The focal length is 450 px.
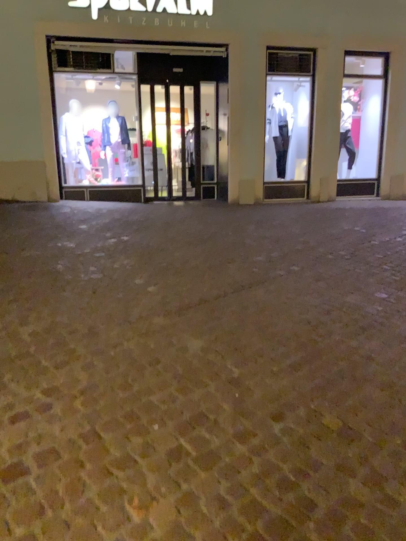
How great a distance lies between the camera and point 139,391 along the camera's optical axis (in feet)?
7.61

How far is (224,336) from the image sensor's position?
9.70 feet

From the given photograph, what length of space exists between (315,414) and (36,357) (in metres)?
1.56

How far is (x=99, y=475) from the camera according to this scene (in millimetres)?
1782

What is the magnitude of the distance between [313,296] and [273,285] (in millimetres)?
356

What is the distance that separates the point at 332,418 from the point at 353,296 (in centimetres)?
169

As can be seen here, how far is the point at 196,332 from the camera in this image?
2996 mm

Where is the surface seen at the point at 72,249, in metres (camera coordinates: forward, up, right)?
(4.50, 0.15, -1.30)

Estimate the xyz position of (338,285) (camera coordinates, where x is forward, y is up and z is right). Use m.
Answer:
(3.89, -0.18, 1.18)

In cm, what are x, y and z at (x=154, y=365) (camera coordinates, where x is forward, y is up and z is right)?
(257, -58, -27)

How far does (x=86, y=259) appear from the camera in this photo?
13.9 feet

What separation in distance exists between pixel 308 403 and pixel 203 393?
543mm

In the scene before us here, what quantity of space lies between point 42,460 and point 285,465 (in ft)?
3.29

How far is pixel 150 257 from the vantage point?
438 cm

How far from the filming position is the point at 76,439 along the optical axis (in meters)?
1.96

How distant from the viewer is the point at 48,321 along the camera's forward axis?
3.00 metres

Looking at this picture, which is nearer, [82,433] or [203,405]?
[82,433]

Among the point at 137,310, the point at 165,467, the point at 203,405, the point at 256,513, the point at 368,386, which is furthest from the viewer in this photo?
the point at 137,310

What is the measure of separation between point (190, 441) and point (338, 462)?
641mm

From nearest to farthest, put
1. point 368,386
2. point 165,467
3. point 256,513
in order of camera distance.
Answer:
point 256,513 → point 165,467 → point 368,386

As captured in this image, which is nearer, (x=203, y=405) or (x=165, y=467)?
(x=165, y=467)

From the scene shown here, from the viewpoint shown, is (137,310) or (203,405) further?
(137,310)

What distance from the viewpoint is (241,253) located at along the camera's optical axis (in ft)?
15.1
